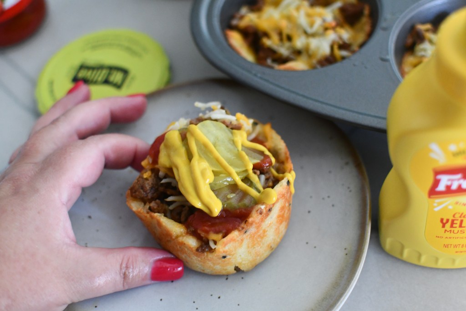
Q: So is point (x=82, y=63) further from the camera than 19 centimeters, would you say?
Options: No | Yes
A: Yes
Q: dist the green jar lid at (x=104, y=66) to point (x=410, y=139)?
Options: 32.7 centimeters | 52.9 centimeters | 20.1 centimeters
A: 20.1 centimeters
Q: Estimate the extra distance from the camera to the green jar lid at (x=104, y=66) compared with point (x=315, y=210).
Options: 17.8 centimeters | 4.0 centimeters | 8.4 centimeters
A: 8.4 centimeters
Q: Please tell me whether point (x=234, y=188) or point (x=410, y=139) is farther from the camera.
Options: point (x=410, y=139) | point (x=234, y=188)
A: point (x=234, y=188)
